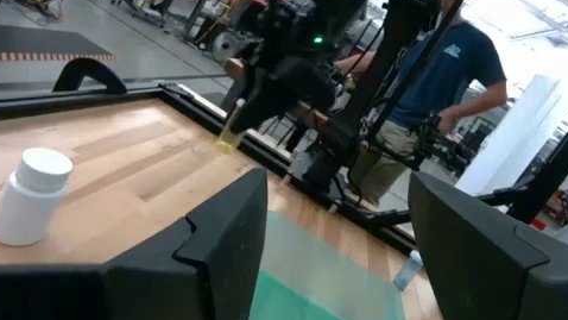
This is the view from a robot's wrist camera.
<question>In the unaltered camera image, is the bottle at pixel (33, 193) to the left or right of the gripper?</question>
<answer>left</answer>
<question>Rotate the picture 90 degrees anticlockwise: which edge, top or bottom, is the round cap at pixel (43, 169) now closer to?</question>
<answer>bottom</answer>
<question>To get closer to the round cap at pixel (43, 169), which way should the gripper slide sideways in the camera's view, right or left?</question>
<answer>left</answer>
